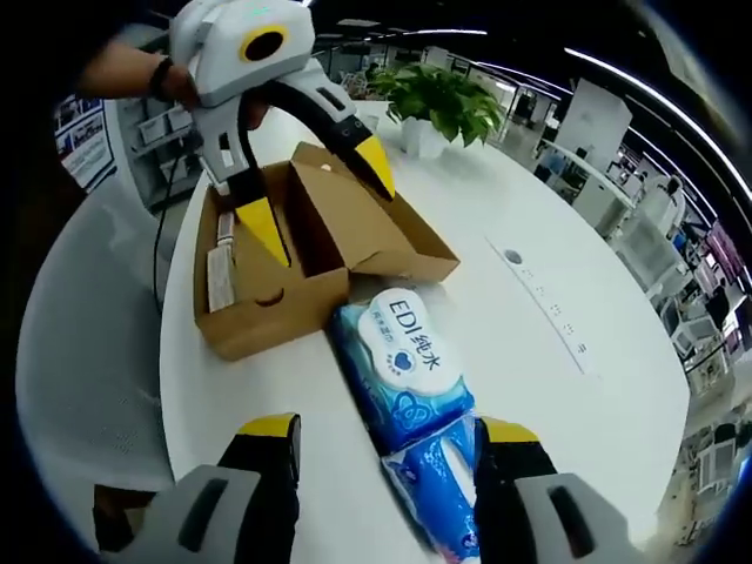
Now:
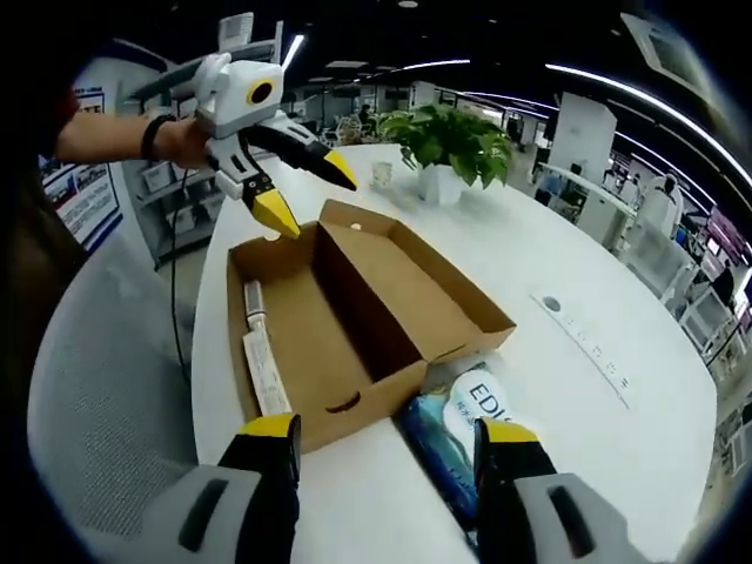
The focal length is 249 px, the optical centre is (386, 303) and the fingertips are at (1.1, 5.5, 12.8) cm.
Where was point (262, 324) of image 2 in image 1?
[229, 247]
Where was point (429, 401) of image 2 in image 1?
[351, 310]
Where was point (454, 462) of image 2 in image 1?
[365, 370]
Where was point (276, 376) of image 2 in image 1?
[227, 280]
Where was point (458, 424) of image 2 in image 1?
[371, 332]
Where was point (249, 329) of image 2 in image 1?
[215, 247]
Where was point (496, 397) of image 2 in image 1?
[415, 315]
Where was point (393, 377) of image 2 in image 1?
[313, 278]
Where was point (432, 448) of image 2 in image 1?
[350, 356]
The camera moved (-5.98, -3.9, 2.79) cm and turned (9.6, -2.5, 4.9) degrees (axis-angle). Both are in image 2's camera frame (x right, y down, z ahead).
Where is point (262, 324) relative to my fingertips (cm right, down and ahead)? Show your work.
In image 1: (229, 247)
Lens distortion: too large to triangulate
Estimated depth ≈ 30.0 cm
Right of the camera ≈ -16.4 cm
Down from the camera ≈ 2.8 cm
Offset = (right, down, depth) - fingertips = (-16.4, 2.8, 30.0) - (1.1, 5.5, 12.8) = (-17.5, -2.7, 17.2) cm
Would the fingertips close on that exact spot? no
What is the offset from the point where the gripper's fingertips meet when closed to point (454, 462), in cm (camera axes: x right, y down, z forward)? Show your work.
In image 1: (365, 370)
Lens distortion: too large to triangulate
Estimated depth ≈ 17.1 cm
Right of the camera ≈ 5.6 cm
Down from the camera ≈ 13.2 cm
Offset = (right, down, depth) - fingertips = (5.6, 13.2, 17.1) - (1.1, 5.5, 12.8) = (4.5, 7.7, 4.3) cm
Would the fingertips close on that exact spot? no
